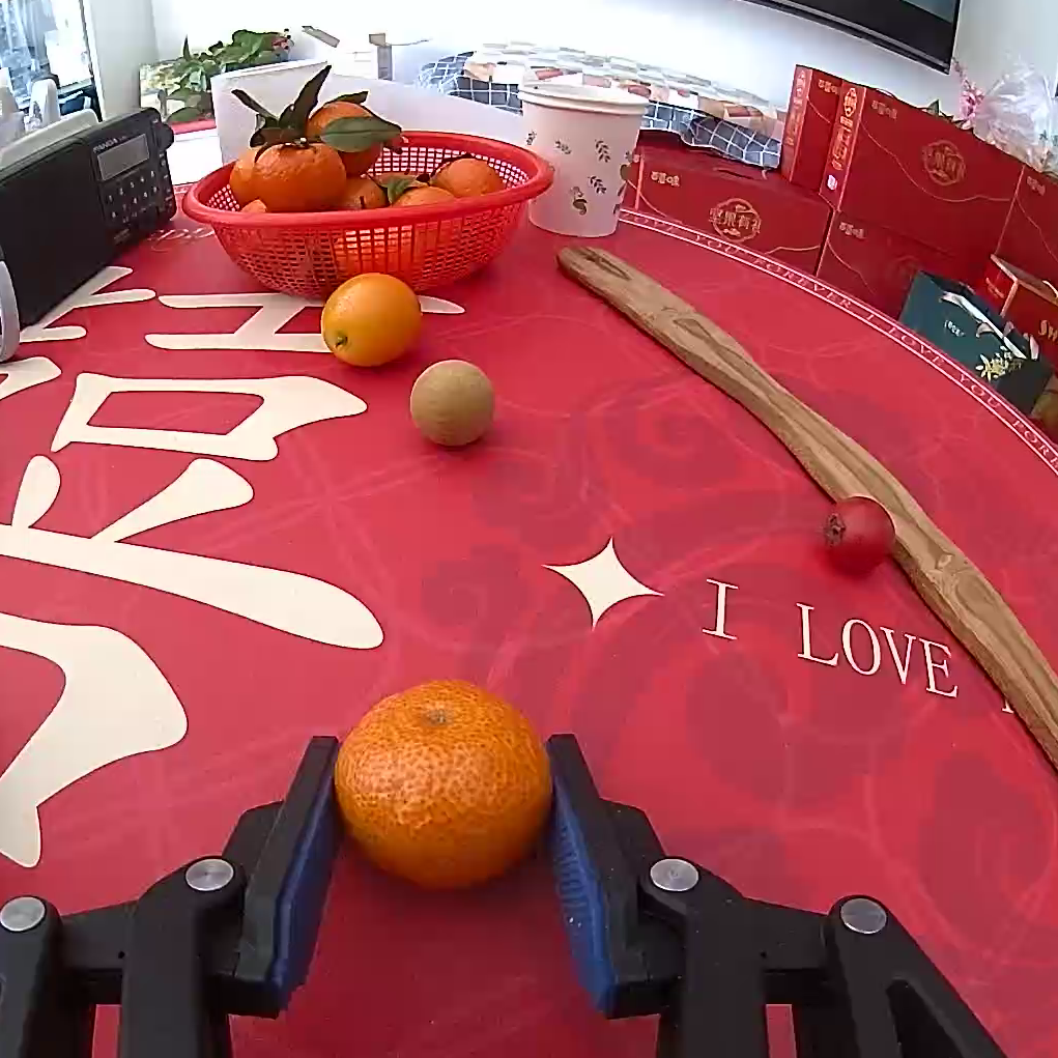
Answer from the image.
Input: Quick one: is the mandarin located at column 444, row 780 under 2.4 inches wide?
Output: yep
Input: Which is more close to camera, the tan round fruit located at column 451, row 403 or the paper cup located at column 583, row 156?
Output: The tan round fruit is closest.
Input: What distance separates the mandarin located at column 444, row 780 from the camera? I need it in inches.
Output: The camera is 3.6 inches from the mandarin located at column 444, row 780.
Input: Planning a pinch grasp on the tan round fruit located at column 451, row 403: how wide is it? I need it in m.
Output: Around 0.024 metres, I'd say.
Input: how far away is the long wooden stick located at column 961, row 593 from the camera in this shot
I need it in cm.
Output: Looks like 14.4 centimetres.
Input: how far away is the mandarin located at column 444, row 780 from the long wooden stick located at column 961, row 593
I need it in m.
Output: About 0.164 metres apart.
